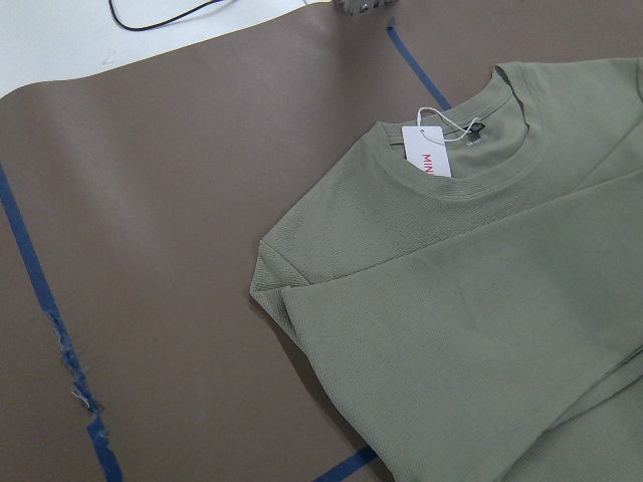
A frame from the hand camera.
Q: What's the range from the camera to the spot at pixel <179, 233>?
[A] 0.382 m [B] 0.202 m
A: A
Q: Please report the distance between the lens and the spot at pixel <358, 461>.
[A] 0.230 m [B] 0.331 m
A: B
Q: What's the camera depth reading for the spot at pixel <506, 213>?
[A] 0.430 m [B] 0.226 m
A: A
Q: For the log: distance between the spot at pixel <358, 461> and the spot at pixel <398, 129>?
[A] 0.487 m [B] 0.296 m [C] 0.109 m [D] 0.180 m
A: B
